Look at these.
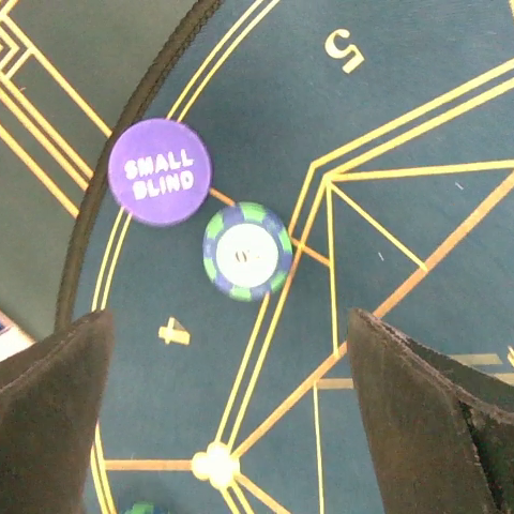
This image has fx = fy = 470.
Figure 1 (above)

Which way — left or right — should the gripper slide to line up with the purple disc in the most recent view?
left
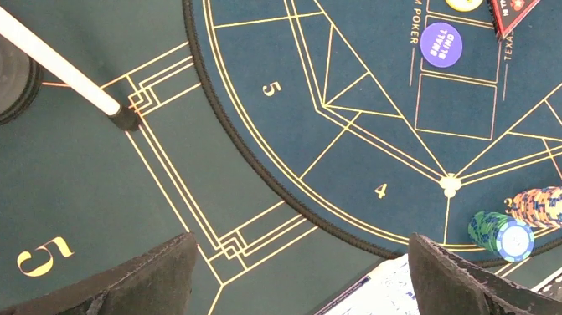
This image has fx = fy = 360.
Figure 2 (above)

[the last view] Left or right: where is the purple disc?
right
